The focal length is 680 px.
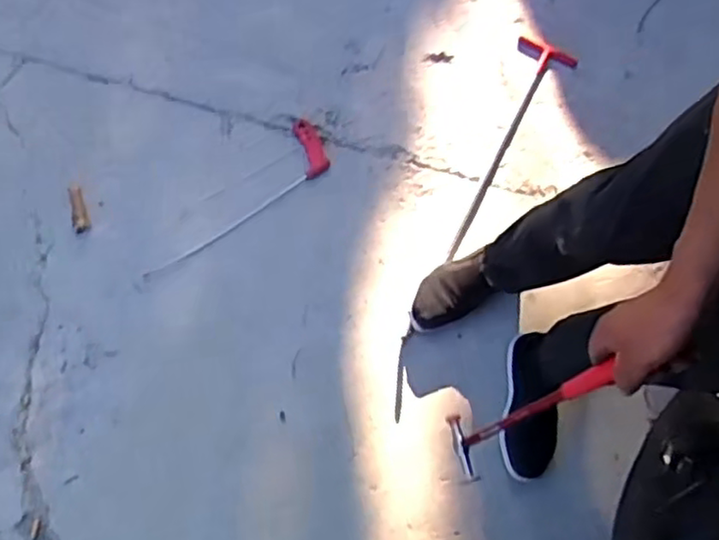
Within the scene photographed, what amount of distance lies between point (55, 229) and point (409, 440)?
0.736m

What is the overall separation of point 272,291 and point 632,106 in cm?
83.9

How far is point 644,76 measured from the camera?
143.9cm

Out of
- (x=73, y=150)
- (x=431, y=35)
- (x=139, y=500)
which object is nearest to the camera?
(x=139, y=500)

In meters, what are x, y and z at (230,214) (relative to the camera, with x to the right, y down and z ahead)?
(-0.236, -0.101, 1.251)

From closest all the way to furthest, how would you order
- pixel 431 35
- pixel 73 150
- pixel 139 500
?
pixel 139 500
pixel 73 150
pixel 431 35

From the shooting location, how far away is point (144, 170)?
50.42 inches

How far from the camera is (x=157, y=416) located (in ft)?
3.722

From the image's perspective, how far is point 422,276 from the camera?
4.136 feet

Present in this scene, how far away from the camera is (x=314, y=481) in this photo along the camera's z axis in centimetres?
112.9

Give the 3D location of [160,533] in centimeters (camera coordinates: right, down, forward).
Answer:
(-32.3, 42.8, 110.6)

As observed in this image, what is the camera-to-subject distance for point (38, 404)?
115.5 centimetres

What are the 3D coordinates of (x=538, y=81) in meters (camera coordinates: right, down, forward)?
(0.370, -0.387, 1.404)

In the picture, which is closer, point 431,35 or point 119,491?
point 119,491

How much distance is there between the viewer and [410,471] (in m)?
1.153

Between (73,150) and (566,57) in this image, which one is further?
(566,57)

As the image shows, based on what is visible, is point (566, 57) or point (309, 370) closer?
point (309, 370)

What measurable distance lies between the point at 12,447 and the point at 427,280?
754mm

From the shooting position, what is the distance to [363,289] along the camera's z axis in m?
1.243

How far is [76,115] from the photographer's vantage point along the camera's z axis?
1.314 m

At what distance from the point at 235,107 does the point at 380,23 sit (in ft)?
1.175

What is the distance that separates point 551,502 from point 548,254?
0.469 metres

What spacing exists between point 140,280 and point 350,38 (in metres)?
0.653
